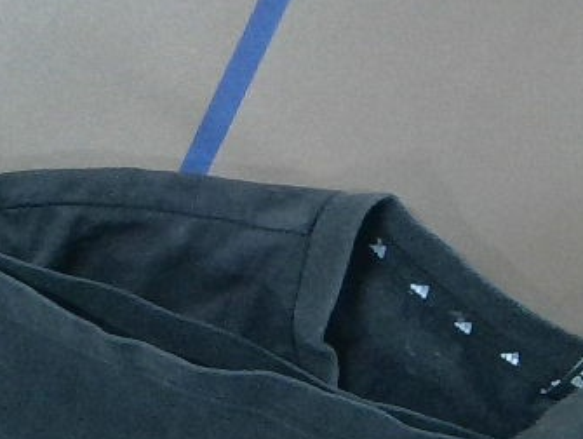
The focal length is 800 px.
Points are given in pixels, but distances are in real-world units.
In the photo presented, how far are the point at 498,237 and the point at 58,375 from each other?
0.555 ft

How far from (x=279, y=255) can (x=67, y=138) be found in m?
0.089

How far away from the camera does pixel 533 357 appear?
0.296 meters

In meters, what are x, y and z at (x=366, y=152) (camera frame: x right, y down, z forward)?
(0.026, -0.024, 0.291)

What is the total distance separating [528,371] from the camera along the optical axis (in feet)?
0.974

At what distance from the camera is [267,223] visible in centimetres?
28.7

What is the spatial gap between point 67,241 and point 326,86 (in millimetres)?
108

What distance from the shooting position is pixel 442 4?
0.930ft

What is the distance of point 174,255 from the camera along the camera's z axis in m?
0.288

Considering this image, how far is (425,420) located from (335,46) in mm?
136

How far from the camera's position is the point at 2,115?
288 mm

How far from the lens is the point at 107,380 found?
29.7cm

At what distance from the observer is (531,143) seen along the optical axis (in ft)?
0.953

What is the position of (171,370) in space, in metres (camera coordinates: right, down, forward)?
(-0.045, 0.056, 0.297)

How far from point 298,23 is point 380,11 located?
28 mm

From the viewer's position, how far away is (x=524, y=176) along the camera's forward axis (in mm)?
292

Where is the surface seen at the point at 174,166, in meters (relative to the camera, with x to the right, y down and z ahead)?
(-0.043, -0.019, 0.291)

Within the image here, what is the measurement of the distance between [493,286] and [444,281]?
0.055 ft
